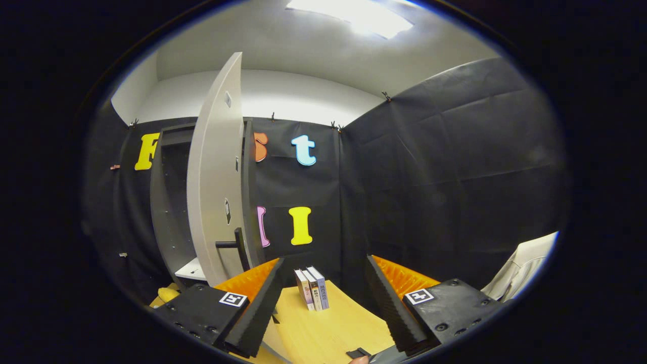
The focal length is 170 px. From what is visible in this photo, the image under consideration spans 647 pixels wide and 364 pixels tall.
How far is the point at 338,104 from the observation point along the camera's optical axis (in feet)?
5.134

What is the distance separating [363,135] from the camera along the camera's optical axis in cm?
103.8

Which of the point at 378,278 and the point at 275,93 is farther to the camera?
the point at 275,93

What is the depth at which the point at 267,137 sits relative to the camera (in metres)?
1.019

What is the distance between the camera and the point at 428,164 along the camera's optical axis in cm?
62.9

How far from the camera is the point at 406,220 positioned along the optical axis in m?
0.720

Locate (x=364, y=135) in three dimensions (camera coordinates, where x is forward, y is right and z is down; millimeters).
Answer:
(1022, 272, -388)

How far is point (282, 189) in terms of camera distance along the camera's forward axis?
1.033 meters

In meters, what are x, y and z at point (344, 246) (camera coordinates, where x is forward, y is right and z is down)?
(1.144, 0.155, 0.529)

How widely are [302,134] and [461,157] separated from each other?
104.3 centimetres

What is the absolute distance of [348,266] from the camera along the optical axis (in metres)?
1.084

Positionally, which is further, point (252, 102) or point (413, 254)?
point (252, 102)

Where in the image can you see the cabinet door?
(215,177)

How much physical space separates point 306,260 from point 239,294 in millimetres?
1105

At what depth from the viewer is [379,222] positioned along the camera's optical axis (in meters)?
0.884

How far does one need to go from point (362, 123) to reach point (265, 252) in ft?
3.901

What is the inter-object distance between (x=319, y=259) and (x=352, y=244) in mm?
273
